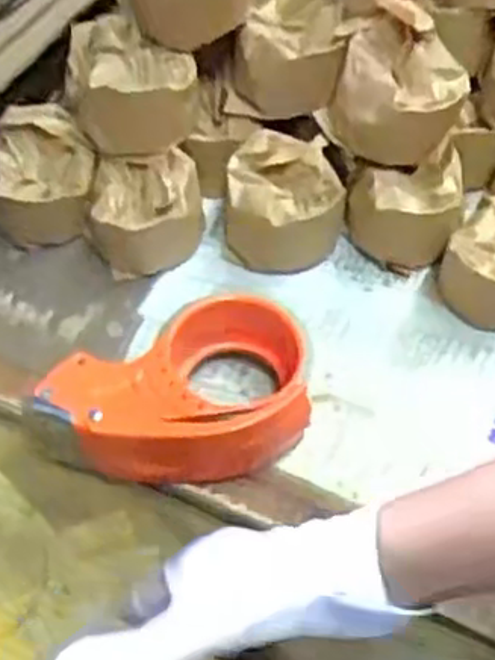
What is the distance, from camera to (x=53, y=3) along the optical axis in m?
0.694

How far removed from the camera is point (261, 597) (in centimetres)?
39.6

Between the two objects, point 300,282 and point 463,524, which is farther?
point 300,282

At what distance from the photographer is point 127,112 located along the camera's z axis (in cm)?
61.7

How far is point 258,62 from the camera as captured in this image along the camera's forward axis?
634mm

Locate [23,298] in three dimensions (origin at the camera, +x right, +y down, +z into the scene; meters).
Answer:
(-0.151, -0.020, 0.641)

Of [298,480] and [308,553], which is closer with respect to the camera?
[308,553]

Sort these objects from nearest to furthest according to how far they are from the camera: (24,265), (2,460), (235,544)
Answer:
(235,544) < (2,460) < (24,265)

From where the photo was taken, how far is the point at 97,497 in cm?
54.7

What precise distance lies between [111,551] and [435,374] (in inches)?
8.93

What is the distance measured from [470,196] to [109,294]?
10.25 inches

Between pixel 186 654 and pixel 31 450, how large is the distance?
0.220 m

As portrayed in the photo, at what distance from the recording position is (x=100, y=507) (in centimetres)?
54.3

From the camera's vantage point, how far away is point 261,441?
51.7cm

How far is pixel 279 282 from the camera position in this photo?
0.629 meters

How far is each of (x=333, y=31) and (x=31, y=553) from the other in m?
0.376

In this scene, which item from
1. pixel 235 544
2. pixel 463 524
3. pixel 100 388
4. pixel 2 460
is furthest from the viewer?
pixel 2 460

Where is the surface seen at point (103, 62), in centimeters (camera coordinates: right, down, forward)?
(-9.0, -16.5, 61.9)

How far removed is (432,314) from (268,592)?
0.273 metres

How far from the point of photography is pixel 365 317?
61.3cm

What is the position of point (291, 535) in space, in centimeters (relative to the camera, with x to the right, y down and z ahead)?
(2.0, 9.4, 42.3)

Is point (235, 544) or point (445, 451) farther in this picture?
point (445, 451)

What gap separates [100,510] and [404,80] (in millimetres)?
326
